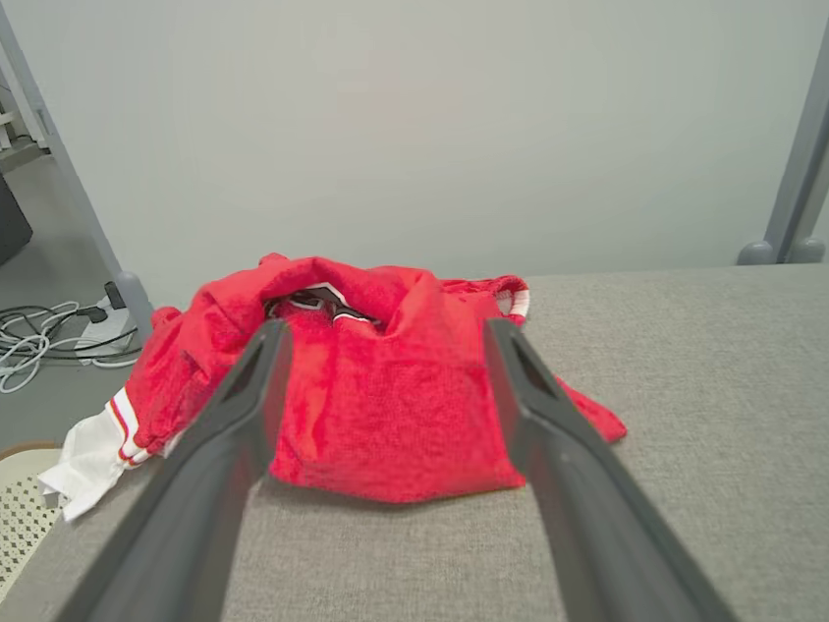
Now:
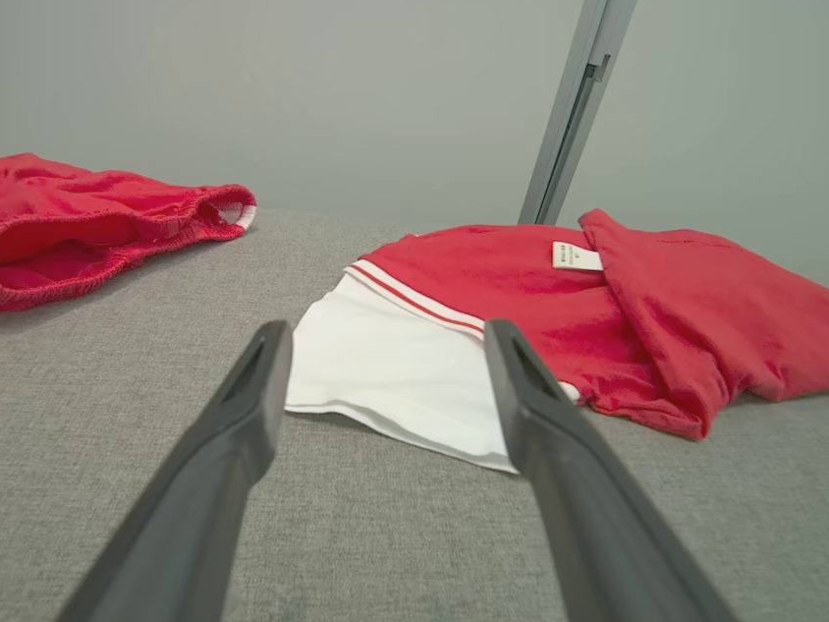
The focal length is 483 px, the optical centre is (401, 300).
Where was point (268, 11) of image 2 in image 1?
[470, 62]
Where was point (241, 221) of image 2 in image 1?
[516, 309]
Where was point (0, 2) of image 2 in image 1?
[225, 107]
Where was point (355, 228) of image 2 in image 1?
[634, 296]
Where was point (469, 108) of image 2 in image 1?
[699, 117]
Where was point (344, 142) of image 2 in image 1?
[553, 178]
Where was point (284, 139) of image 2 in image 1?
[489, 185]
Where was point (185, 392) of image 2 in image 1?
hidden
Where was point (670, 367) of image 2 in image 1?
out of view
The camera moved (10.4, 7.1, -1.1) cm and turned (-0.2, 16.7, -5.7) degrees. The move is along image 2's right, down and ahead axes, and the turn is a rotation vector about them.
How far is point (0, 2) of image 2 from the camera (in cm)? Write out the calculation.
Same point in image 1: (225, 107)
Lens distortion: too large to triangulate
Depth by eye ≈ 54.3 cm
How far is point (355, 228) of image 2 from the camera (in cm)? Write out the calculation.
Same point in image 1: (634, 296)
Lens distortion: small
Corrected for the turn = (634, 296) rotated by (0.2, -16.7, 5.7) degrees = (478, 309)
Disparity in x = 478 - 355 = 123 px
Pixels from centre = 478 - 401 = 77 px
Depth = (focal length · move right - pixels from centre · move ahead) / disparity = (483 · 10.4 - 77 · (-1.1)) / 123 = (5023.2 - (-84.7)) / 123 = 5107.9 / 123 = 41.5 cm
